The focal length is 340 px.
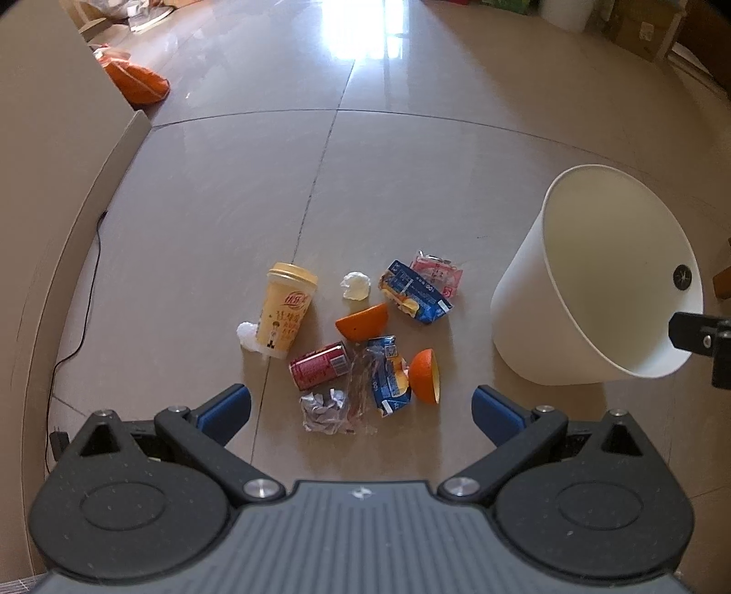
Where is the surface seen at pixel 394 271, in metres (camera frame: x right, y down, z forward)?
(0.036, -0.057, 0.505)

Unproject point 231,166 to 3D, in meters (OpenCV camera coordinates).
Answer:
(-0.295, -0.305, 0.625)

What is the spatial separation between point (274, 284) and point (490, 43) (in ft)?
3.284

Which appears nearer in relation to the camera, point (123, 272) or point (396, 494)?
point (396, 494)

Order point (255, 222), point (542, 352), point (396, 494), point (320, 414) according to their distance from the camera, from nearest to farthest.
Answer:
point (396, 494), point (542, 352), point (320, 414), point (255, 222)

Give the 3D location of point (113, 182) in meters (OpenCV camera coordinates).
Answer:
(-0.633, -0.313, 0.600)

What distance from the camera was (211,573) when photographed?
0.035 m

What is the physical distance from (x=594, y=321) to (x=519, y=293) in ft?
0.855

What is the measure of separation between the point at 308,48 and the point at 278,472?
105.5 cm

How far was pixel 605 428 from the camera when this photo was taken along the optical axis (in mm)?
76

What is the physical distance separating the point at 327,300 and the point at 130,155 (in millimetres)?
677

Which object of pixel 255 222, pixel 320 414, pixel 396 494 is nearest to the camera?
pixel 396 494

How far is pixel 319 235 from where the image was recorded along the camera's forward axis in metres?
0.574

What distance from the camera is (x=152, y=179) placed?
627 mm

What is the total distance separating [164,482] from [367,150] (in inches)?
26.62

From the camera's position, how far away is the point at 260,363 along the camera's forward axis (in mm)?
510

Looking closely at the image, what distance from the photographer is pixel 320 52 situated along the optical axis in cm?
73.8

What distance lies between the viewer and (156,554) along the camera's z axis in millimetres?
35

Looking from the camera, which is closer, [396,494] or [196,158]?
[396,494]

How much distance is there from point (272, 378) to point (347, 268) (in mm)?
217

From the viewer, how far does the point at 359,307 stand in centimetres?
53.7

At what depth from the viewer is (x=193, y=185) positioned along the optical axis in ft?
2.016
